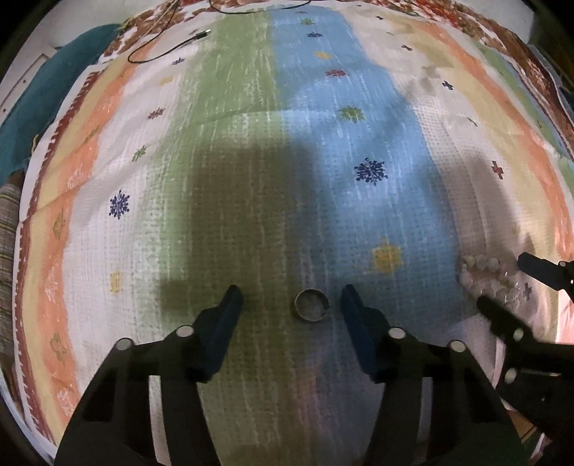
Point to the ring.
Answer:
[310,305]

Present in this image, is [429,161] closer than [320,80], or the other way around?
[429,161]

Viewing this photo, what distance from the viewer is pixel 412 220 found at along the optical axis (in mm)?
127

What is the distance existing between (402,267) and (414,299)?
0.85 inches

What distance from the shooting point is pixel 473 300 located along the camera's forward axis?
0.109 m

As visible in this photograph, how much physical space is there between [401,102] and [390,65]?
8.1 centimetres

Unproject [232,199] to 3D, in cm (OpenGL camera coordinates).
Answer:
(-3.7, 2.3, -13.4)

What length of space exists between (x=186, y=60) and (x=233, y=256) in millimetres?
279

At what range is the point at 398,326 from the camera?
0.366 feet

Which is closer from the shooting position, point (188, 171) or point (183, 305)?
point (183, 305)

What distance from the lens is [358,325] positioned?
0.085 m

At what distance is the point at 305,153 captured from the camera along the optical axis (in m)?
0.143

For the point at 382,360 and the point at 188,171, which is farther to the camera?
the point at 188,171

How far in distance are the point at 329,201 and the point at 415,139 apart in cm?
9.4

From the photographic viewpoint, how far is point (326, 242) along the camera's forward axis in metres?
0.127

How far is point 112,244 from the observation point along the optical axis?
4.98 inches

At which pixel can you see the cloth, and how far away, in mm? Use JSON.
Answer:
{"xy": [251, 179], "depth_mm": 138}

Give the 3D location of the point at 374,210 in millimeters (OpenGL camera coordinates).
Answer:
(52, 16, -130)

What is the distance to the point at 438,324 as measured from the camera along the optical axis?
0.109 meters
